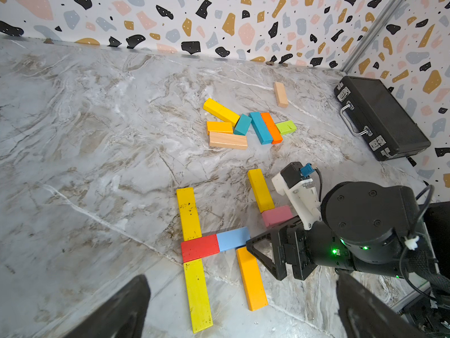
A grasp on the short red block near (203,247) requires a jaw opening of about 0.031 m.
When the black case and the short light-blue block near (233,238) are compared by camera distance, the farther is the black case.
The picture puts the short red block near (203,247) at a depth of 0.316 m.
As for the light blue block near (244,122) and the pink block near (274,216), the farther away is the light blue block.
